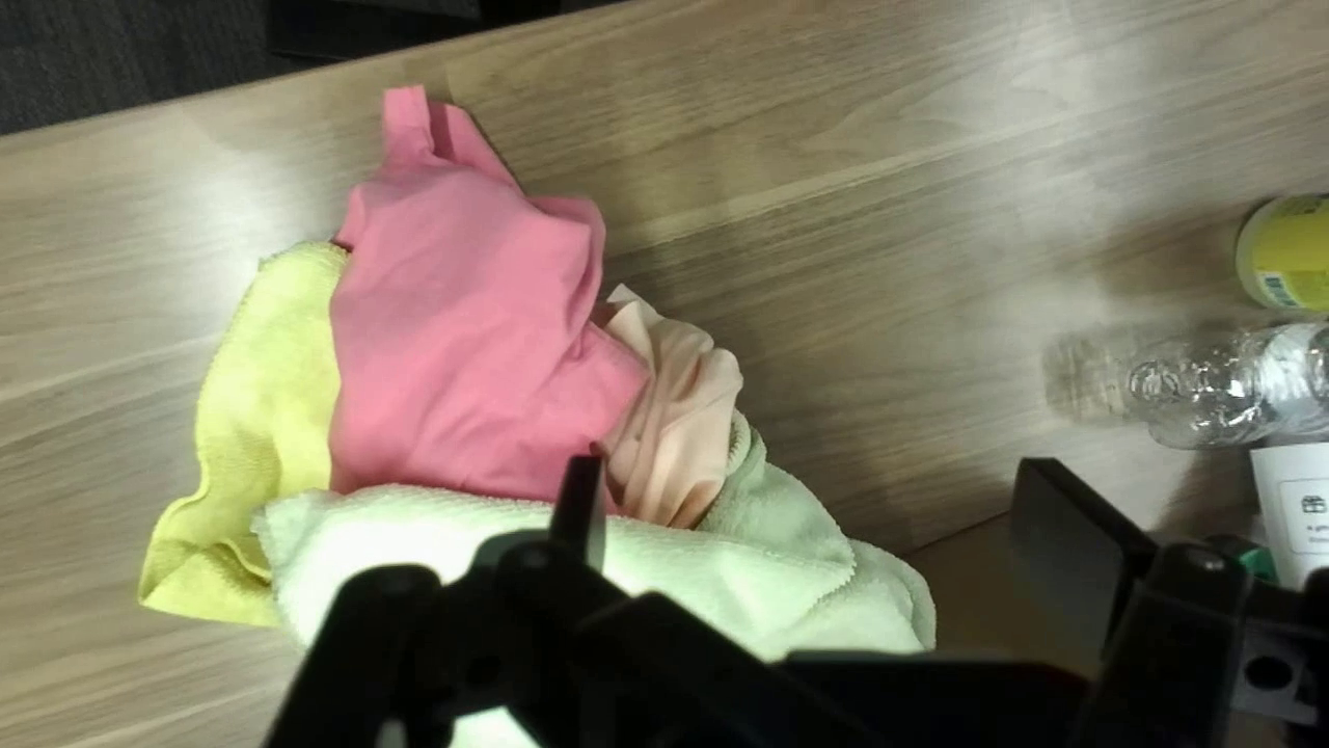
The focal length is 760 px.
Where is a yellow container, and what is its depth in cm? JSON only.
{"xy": [1287, 254], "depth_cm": 43.0}
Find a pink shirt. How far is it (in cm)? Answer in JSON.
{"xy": [468, 334], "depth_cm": 25.7}
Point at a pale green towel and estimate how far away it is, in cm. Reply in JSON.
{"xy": [768, 583], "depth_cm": 26.1}
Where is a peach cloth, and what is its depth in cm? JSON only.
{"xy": [685, 417], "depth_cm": 27.2}
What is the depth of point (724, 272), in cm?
40.9
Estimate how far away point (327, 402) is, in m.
0.325
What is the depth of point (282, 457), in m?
0.331
